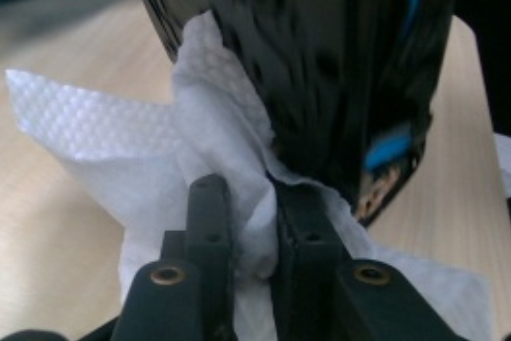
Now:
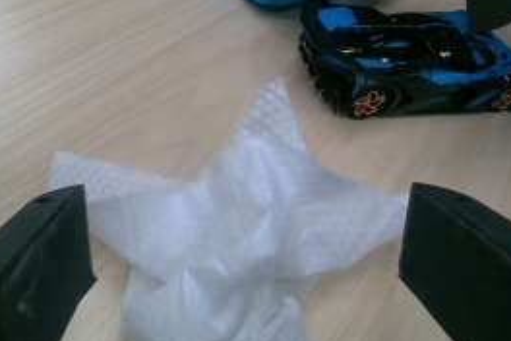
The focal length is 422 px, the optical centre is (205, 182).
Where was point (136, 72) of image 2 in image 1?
out of view
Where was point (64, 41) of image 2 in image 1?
out of view
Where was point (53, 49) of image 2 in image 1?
out of view
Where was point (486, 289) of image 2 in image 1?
on the gripper
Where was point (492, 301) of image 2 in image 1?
on the gripper
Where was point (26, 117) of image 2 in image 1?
out of view
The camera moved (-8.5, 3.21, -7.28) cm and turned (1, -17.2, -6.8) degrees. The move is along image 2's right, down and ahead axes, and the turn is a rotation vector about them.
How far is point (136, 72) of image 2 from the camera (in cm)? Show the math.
In image 1: out of view, so can't triangulate
Depth by eye ≈ 21.8 cm
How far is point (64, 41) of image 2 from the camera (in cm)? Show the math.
In image 1: out of view, so can't triangulate
Depth by eye ≈ 22.4 cm
